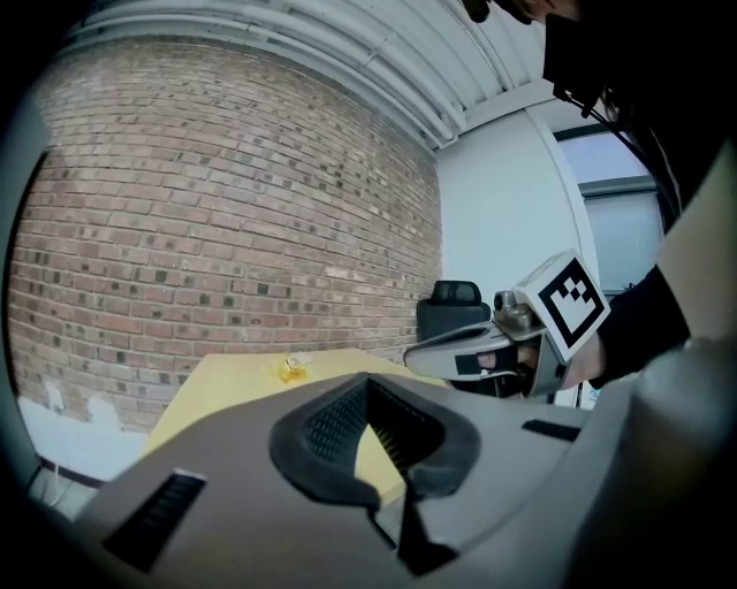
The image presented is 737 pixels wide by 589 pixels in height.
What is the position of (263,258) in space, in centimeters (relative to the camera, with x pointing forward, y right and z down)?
(61.0, -40.4, -13.1)

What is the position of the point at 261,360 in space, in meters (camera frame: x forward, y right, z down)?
(0.514, -0.356, 0.233)

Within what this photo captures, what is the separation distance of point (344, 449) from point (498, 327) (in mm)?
172

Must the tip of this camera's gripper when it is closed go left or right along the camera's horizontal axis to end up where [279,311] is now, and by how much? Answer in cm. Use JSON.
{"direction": "left", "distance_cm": 35.8}

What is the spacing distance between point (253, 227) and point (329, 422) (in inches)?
28.92

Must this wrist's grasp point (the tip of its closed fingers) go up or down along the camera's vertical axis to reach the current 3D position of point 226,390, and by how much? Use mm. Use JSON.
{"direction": "down", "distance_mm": 162}

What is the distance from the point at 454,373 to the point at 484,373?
27 mm

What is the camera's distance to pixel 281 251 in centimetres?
65.6

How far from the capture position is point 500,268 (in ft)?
3.76

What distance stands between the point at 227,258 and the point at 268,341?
35.1 cm

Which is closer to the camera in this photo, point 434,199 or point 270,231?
point 270,231

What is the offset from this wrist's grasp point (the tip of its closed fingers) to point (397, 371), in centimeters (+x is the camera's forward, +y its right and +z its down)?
(41.5, 9.0, 20.1)

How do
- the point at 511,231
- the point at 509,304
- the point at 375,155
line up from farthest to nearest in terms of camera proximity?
the point at 511,231 → the point at 375,155 → the point at 509,304

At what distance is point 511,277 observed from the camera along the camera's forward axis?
1081 mm

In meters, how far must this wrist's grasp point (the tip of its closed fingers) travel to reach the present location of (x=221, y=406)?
0.34

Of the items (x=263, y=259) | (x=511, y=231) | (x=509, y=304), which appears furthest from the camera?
(x=511, y=231)

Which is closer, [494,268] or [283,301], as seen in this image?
[283,301]

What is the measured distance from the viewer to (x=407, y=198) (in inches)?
46.42

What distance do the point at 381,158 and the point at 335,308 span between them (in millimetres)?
1071

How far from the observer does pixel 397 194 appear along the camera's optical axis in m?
1.12

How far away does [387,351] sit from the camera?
1.02 meters

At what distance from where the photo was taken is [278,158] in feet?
2.04

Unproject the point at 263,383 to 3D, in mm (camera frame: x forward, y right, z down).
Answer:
(356, -252, 223)

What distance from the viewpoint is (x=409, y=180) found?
3.991ft

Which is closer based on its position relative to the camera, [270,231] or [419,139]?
[270,231]

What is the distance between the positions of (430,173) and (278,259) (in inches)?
64.01

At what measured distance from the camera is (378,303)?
3.212 ft
